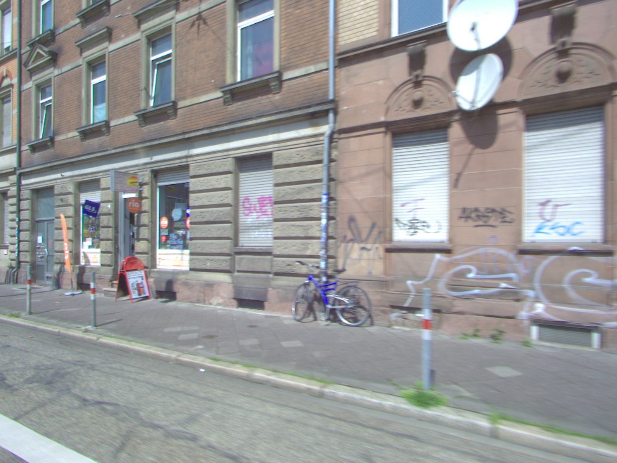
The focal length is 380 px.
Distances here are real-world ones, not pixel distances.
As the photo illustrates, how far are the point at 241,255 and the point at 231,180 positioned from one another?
1.65m

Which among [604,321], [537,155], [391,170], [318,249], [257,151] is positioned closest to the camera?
[604,321]

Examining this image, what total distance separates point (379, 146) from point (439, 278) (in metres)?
2.49

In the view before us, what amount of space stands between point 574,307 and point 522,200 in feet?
5.34

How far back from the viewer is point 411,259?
6.63 metres

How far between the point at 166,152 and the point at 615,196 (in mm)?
9339

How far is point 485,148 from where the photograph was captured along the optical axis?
602 centimetres

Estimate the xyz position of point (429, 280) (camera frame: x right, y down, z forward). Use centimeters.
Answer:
(204, 79, 642)

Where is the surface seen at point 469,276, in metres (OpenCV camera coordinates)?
(2.57, 0.68, 6.09)

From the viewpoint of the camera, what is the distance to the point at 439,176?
6.62 metres

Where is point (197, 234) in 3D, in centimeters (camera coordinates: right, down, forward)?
(-269, 9, 920)

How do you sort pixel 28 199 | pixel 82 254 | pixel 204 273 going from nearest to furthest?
1. pixel 204 273
2. pixel 82 254
3. pixel 28 199

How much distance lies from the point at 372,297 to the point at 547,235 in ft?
9.51

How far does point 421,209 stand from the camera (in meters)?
6.77

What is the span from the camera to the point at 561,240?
18.7ft

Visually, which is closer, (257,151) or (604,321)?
(604,321)

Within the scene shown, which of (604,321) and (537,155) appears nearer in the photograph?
(604,321)

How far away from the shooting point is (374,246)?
6920mm

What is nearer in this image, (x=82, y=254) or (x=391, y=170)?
(x=391, y=170)

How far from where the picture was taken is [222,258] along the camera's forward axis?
28.8 feet

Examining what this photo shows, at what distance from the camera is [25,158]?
14.1 metres

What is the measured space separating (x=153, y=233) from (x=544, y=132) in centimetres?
909

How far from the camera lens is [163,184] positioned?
10.3 metres
